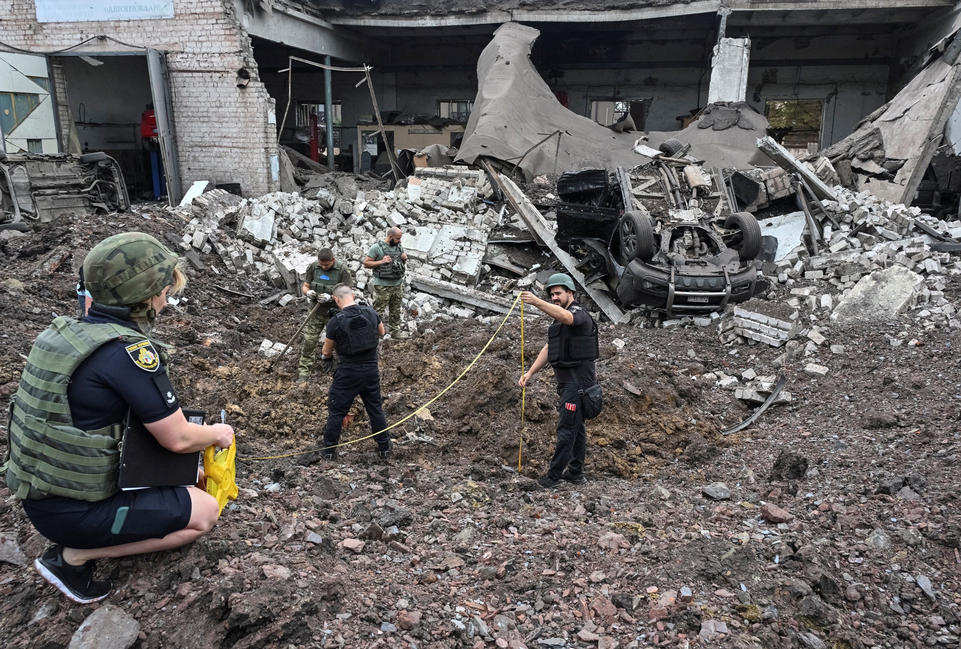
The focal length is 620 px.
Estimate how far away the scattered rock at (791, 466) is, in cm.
450.0
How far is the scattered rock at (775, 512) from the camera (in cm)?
372.9
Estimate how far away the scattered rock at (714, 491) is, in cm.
423.0
